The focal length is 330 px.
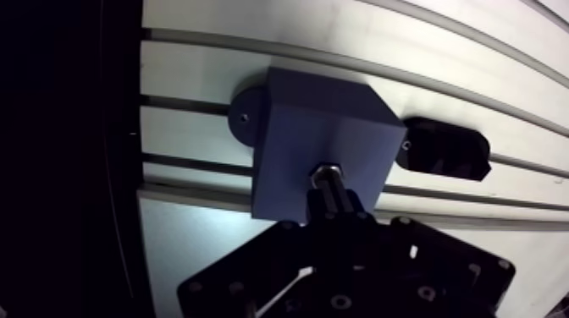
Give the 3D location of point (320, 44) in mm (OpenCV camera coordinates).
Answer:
(32, -79, 207)

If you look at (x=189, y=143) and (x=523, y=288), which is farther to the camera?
(x=523, y=288)

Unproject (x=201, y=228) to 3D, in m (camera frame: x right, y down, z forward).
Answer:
(-0.061, 0.058, 0.275)

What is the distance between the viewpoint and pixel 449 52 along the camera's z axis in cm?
20.9

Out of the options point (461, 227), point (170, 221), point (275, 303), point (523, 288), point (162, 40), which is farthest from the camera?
point (523, 288)

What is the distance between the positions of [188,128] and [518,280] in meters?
0.50

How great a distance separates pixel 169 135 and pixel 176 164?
0.03 m

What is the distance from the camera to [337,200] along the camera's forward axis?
0.505 ft

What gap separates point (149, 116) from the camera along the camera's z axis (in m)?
0.23

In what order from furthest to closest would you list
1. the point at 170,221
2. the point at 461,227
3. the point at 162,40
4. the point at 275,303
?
the point at 461,227 > the point at 170,221 > the point at 162,40 > the point at 275,303

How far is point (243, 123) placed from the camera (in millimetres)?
226

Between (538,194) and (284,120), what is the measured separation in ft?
1.13

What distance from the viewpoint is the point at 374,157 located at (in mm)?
174

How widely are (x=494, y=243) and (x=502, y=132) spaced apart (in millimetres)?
148

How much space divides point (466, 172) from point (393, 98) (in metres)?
0.08

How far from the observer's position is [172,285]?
319mm

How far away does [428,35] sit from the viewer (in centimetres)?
20.3

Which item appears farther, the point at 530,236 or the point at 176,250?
the point at 530,236

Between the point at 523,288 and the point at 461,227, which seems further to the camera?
the point at 523,288

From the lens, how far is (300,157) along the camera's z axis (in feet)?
0.57

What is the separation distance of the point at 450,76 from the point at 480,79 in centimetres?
3.1

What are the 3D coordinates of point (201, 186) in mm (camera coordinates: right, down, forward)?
(-59, 20, 267)

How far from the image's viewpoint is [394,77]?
22.7cm
